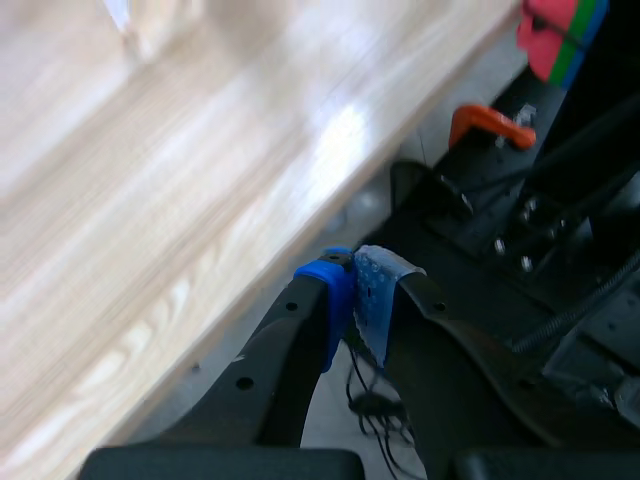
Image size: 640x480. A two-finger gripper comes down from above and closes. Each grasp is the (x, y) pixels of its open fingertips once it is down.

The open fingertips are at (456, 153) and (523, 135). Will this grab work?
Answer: No

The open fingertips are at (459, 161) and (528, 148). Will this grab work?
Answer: No

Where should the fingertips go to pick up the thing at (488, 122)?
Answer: [[481, 144], [512, 112]]

